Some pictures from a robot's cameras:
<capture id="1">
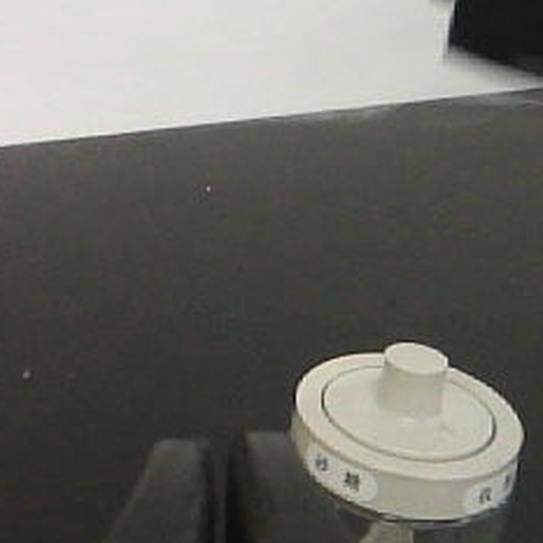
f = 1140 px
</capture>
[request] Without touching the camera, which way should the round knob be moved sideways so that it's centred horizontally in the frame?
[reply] left
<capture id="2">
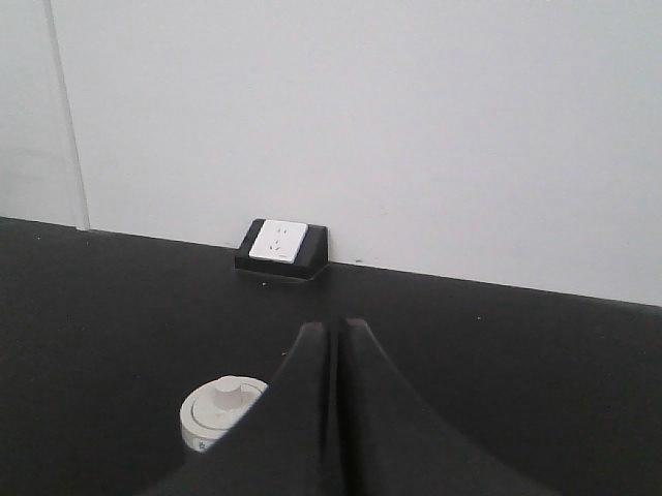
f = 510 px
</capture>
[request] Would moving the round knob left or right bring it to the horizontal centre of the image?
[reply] right
